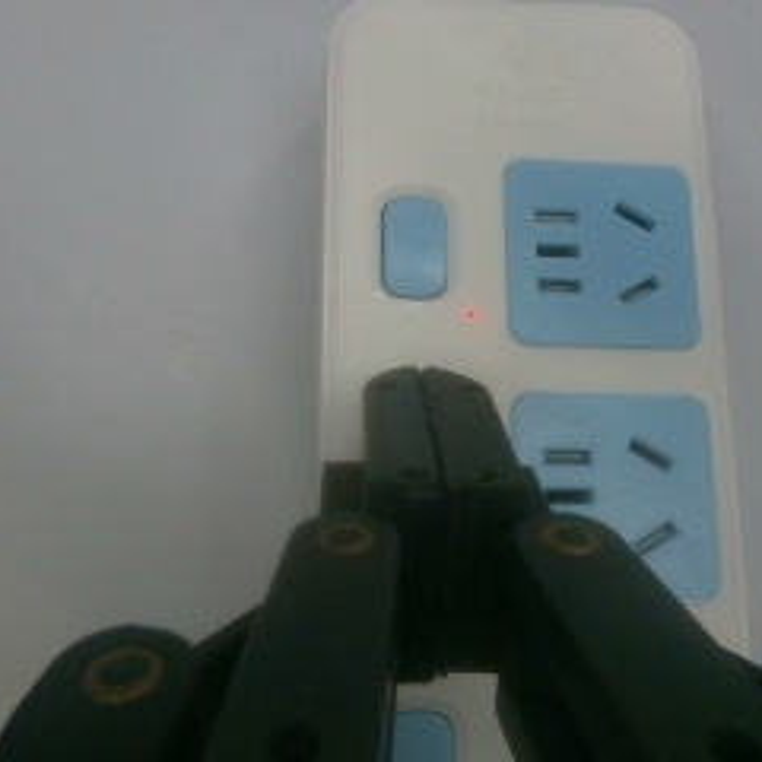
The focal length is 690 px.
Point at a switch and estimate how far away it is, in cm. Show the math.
Pixel: (414, 246)
Edge pixels: (414, 198), (414, 300)
Size in pixels = 300 − 198 = 102 px
True size ≈ 1.8 cm
Distance from the camera = focal length × true size ÷ size in pixels = 690 × 1.8 ÷ 102 = 12.2 cm
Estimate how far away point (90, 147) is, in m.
0.15
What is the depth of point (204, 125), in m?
0.15
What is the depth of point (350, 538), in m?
0.07
